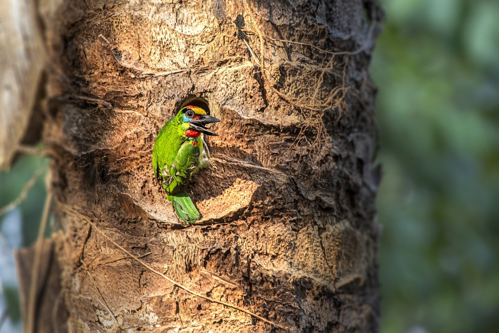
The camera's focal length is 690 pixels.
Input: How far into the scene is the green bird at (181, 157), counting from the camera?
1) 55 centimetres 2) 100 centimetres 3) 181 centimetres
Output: 2
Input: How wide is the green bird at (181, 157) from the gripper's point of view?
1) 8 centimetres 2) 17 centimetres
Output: 1
